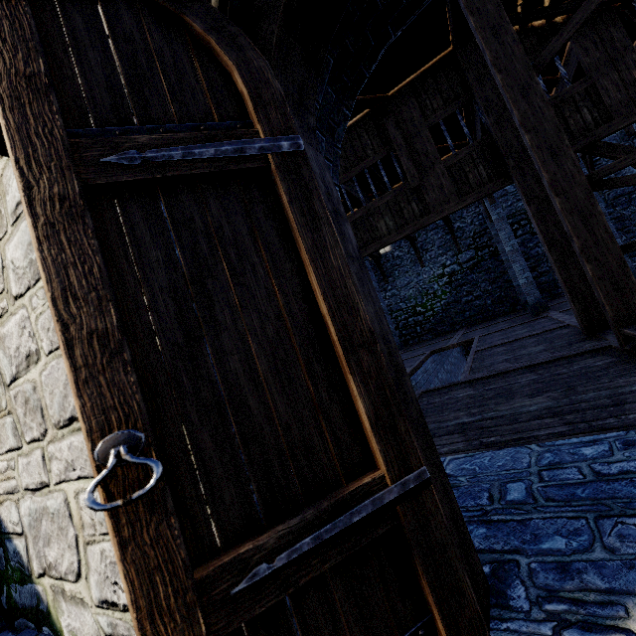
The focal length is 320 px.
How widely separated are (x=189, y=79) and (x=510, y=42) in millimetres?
4969

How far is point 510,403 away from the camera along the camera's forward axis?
3562mm

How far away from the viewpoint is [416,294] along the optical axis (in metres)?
18.4

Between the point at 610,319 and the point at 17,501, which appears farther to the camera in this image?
the point at 610,319

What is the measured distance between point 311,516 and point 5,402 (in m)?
2.77

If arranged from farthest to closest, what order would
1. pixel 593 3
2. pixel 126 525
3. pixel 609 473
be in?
pixel 593 3
pixel 609 473
pixel 126 525

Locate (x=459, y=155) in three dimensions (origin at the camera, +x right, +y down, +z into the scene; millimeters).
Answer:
(2794, -3205, 6273)

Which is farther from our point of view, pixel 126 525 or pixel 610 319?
pixel 610 319

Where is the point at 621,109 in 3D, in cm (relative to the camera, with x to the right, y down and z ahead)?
(489, -335, 512)

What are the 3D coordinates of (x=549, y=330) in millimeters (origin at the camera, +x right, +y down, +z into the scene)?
(5148, 277, 7086)

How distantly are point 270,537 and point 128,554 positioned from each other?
0.31m

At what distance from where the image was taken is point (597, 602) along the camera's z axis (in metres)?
1.17

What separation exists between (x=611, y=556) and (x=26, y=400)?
3.37 m

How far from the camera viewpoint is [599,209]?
3.75 m

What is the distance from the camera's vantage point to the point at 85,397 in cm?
73

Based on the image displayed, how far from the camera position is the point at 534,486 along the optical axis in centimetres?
195

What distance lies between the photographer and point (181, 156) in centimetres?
94

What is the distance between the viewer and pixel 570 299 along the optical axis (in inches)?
211

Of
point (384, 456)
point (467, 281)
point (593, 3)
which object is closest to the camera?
point (384, 456)

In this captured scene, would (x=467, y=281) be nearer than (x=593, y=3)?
No

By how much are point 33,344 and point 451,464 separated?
10.4 feet

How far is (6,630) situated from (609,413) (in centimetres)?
516

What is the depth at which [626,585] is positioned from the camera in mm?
1191
